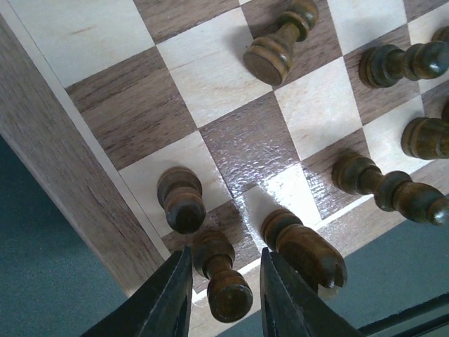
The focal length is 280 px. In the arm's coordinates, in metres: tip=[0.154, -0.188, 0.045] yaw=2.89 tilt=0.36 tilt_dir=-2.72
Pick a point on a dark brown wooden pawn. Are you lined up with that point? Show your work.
Dark brown wooden pawn: at (229, 294)
Where the gripper would land: (227, 265)
Error right in the image ≈ -0.004 m
Error up in the image ≈ 0.001 m
Image right, in the arm's axes = (cos(yaw), sin(yaw)) = (cos(2.89), sin(2.89)) = (-0.969, 0.249)
Image up, in the arm's axes = (-sin(yaw), cos(yaw)) = (-0.249, -0.969)
Move = error right × image right + error up × image up = -0.004 × (-0.969, 0.249) + 0.001 × (-0.249, -0.969) = (0.004, -0.002) m
Goal = tip + move = (0.154, -0.188) + (0.004, -0.002) = (0.158, -0.190) m
Length of the move = √(0.004² + (-0.002)²) = 0.004 m
Lined up (within 0.02 m)? 0.004 < 0.02, so yes
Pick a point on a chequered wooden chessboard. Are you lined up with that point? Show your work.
Chequered wooden chessboard: at (151, 71)
Where the gripper would land: (227, 265)
Error right in the image ≈ -0.022 m
Error up in the image ≈ 0.065 m
Image right, in the arm's axes = (cos(yaw), sin(yaw)) = (cos(2.89), sin(2.89)) = (-0.969, 0.249)
Image up, in the arm's axes = (-sin(yaw), cos(yaw)) = (-0.249, -0.969)
Move = error right × image right + error up × image up = -0.022 × (-0.969, 0.249) + 0.065 × (-0.249, -0.969) = (0.005, -0.068) m
Goal = tip + move = (0.154, -0.188) + (0.005, -0.068) = (0.159, -0.256) m
Length of the move = √(0.005² + (-0.068)²) = 0.068 m
Lined up (within 0.02 m)? 0.068 ≥ 0.02, so no
